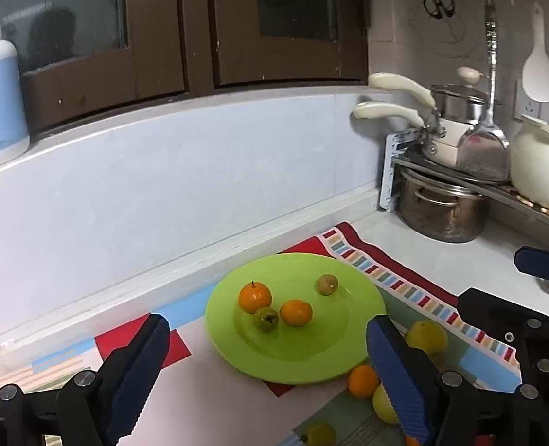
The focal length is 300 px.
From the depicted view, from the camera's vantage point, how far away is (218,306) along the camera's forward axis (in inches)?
14.28

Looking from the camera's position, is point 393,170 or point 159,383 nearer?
point 159,383

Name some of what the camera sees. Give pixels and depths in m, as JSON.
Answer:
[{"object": "green plate", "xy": [349, 351], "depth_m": 0.298}]

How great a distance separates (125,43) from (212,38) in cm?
12.8

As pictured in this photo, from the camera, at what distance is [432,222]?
19.53 inches

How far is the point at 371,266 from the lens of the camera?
45.0cm

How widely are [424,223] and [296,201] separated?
0.248 metres

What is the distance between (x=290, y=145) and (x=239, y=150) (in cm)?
8.6

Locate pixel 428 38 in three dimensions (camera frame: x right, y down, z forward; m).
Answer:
(0.318, -0.384, 0.470)

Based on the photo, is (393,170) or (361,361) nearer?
(361,361)

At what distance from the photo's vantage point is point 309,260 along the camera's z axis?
17.35 inches

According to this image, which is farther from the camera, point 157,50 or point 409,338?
point 157,50

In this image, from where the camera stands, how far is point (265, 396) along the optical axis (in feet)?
0.877

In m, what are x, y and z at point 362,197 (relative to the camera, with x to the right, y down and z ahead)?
(0.174, -0.051, 0.572)

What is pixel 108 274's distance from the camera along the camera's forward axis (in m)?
0.326

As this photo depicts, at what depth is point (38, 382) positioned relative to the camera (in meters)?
0.245

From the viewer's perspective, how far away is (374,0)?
1.551 feet

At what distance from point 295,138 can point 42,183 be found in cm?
34.3
